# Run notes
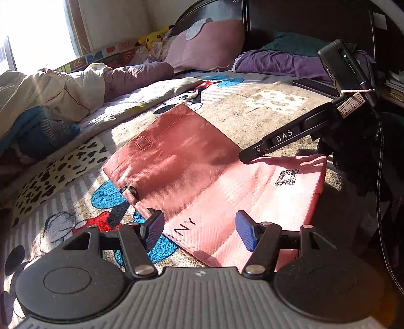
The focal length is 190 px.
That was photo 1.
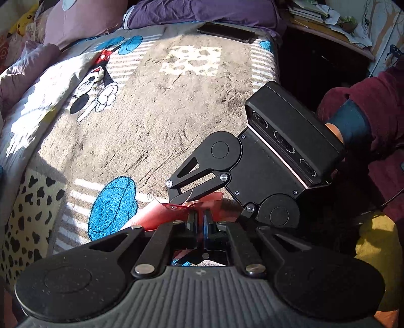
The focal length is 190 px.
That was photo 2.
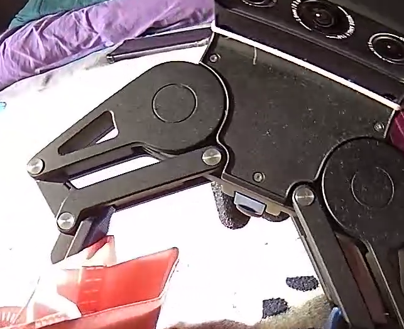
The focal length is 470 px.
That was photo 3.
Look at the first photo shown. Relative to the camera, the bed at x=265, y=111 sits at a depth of 14 in.
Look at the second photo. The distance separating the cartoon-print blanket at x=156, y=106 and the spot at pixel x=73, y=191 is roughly 9 in.
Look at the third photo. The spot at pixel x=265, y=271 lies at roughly 9 in from the camera.
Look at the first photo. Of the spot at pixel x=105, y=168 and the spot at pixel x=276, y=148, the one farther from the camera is the spot at pixel x=105, y=168.
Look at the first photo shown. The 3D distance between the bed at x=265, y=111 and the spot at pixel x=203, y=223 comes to 11 in.
